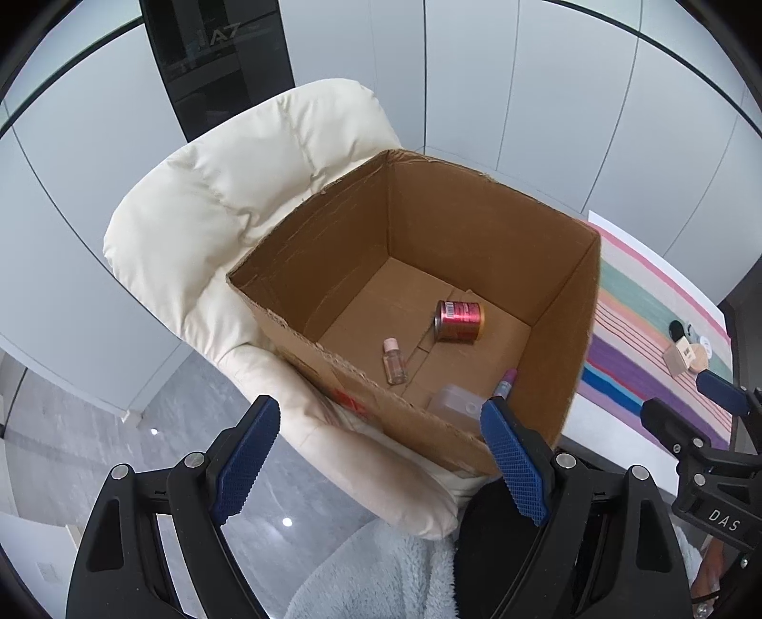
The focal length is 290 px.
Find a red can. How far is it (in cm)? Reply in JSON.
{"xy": [458, 321], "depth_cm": 38.5}
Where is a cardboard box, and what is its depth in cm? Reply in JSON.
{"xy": [358, 267], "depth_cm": 45.8}
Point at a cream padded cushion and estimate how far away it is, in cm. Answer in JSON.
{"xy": [175, 235], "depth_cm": 28.1}
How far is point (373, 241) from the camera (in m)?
0.45
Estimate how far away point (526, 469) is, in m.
0.07
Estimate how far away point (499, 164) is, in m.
1.19
